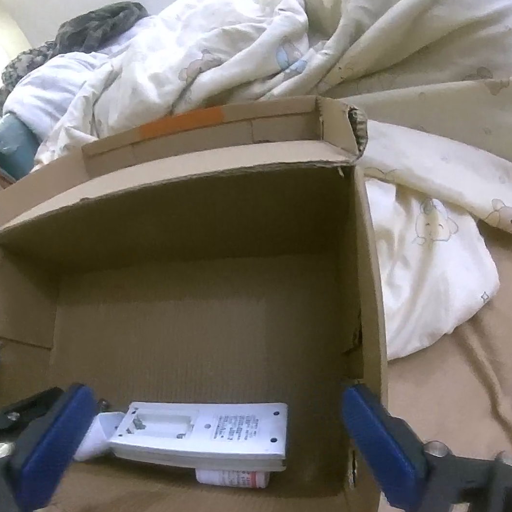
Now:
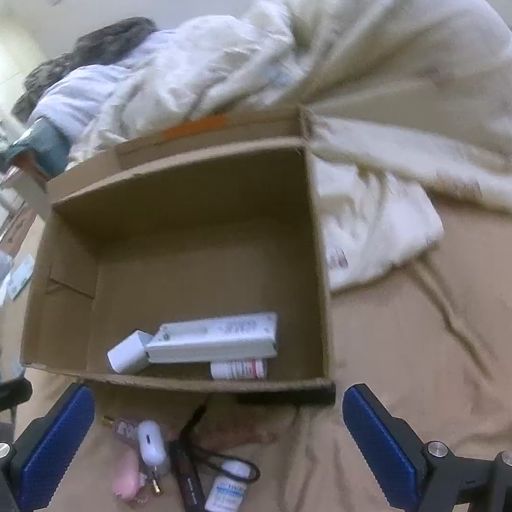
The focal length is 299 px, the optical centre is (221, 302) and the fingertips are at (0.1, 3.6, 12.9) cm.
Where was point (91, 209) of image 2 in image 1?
[42, 237]
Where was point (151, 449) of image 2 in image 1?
out of view
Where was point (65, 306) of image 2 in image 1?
[12, 365]
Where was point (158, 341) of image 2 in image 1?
[126, 433]
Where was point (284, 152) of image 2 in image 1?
[319, 171]
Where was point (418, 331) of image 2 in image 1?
[462, 420]
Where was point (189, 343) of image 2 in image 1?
[165, 447]
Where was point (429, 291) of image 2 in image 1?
[477, 364]
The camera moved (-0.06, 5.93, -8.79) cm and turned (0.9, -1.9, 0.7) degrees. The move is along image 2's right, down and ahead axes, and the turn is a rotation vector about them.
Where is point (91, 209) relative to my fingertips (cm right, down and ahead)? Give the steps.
In image 1: (42, 237)
Lens distortion: too large to triangulate
Depth ~ 30.2 cm
Right of the camera ~ -14.5 cm
Down from the camera ~ -10.4 cm
From the fingertips = (right, down, depth) - fingertips = (-14.5, -10.4, 30.2) - (0.1, 3.6, 12.9) = (-14.6, -14.0, 17.3) cm
If I closed now, would that point be between the fingertips? no
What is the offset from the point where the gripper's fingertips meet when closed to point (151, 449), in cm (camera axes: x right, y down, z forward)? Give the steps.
In image 1: out of view, so can't triangulate
Depth ~ 21.4 cm
Right of the camera ~ -5.6 cm
Down from the camera ~ 11.8 cm
From the fingertips = (right, down, depth) - fingertips = (-5.6, 11.8, 21.4) - (0.1, 3.6, 12.9) = (-5.7, 8.2, 8.5) cm
If I closed now, would that point be between the fingertips? no
